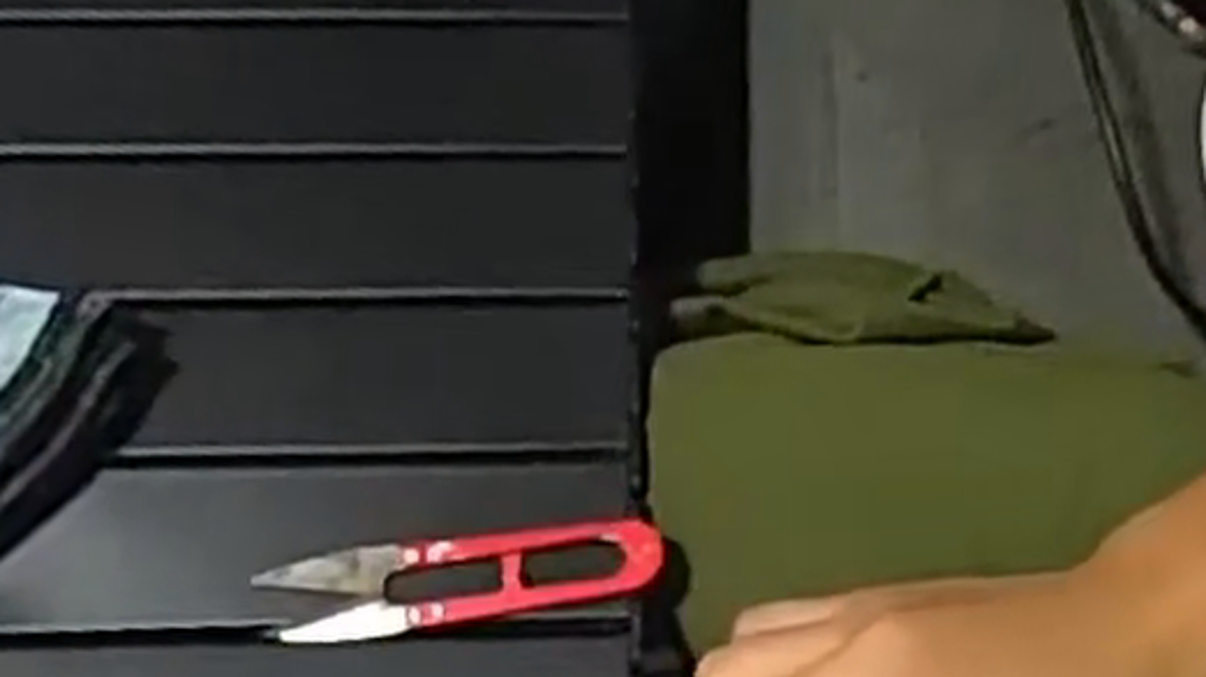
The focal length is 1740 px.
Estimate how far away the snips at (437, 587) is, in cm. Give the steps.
Opposite edges: (258, 588), (666, 544)
Real size ≈ 12.5 cm
Apparent size = √((666 − 258)² + (588 − 544)²) = 410 px
Distance = focal length × real size ÷ apparent size = 1740 × 12.5 ÷ 410 = 53.0 cm
